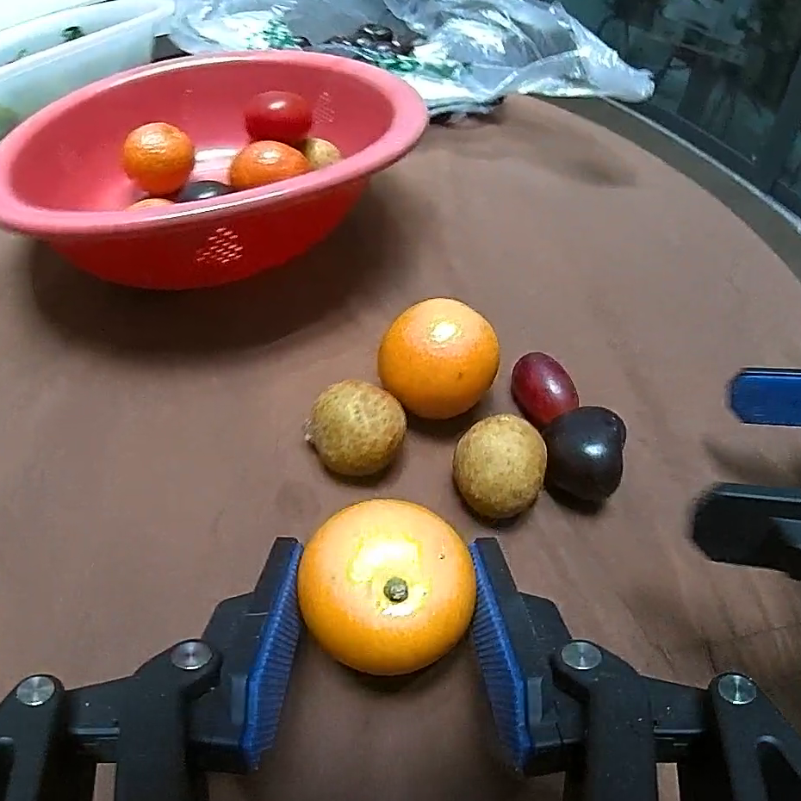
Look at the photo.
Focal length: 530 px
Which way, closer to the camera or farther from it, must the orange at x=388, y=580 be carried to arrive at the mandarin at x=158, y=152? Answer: Farther
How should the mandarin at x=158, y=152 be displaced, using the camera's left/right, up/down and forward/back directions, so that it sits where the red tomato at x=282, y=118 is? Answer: Right: 2.5 in, then up: 0.3 in, then back: 0.3 in
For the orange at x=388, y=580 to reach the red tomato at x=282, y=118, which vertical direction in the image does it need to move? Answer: Up
